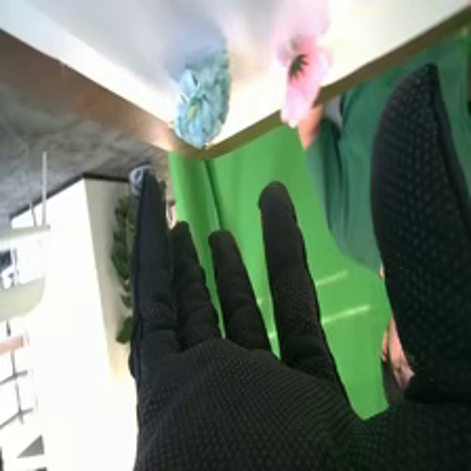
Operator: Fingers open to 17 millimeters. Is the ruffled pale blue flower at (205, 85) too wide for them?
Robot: Yes
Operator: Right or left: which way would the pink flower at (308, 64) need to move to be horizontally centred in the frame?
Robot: Left
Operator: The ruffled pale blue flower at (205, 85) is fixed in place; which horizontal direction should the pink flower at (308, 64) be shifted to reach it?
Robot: Left
